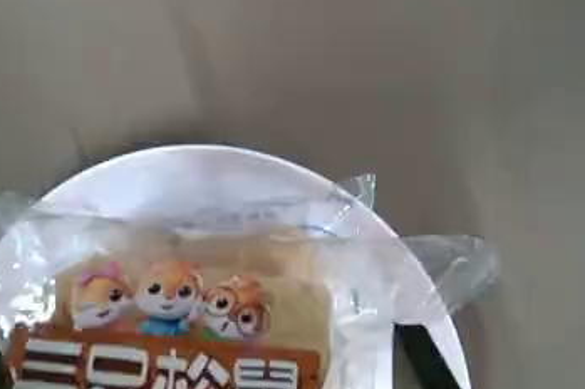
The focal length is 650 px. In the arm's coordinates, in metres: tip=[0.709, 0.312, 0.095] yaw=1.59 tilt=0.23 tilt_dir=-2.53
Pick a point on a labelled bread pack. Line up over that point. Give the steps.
Labelled bread pack: pixel (170, 368)
Spot straight below the gripper: (209, 331)
Offset right in the image ~ -0.005 m
Offset up in the image ~ -0.003 m
Image right, in the arm's axes = (cos(yaw), sin(yaw)) = (cos(1.59), sin(1.59)) = (-0.019, 1.000)
Image up, in the arm's axes = (-sin(yaw), cos(yaw)) = (-1.000, -0.019)
Move = offset right * image right + offset up * image up = -0.005 * (-0.019, 1.000) + (-0.003) * (-1.000, -0.019) = (0.003, -0.005) m
New position = tip + move = (0.709, 0.312) + (0.003, -0.005) = (0.712, 0.307) m
Distance to move = sqrt(0.003**2 + (-0.005)**2) = 0.006 m
Already lined up (within 0.02 m)? 0.006 < 0.02, so yes
